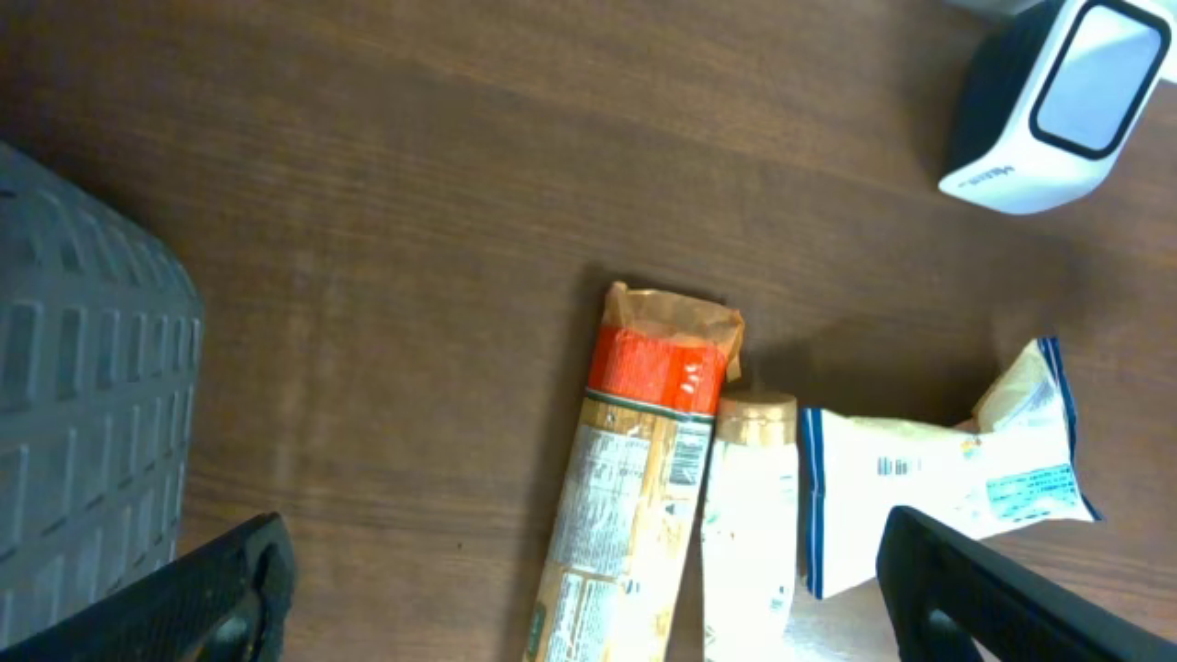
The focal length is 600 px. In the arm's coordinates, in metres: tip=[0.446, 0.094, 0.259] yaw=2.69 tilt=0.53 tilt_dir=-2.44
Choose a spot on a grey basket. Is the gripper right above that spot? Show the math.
Grey basket: pixel (100, 300)
Going straight down, the gripper lands at: (484, 398)
Gap right in the image ≈ -0.129 m
Gap up in the image ≈ 0.044 m
Image right, in the arm's axes = (cos(yaw), sin(yaw)) = (cos(2.69), sin(2.69)) = (-0.900, 0.436)
Image up, in the arm's axes = (-sin(yaw), cos(yaw)) = (-0.436, -0.900)
Move = gap right × image right + gap up × image up = -0.129 × (-0.900, 0.436) + 0.044 × (-0.436, -0.900) = (0.097, -0.096) m
Goal = tip + move = (0.446, 0.094) + (0.097, -0.096) = (0.543, -0.002) m
Length of the move = √(0.097² + (-0.096)²) = 0.136 m
Lined up (within 0.02 m)? 0.136 ≥ 0.02, so no
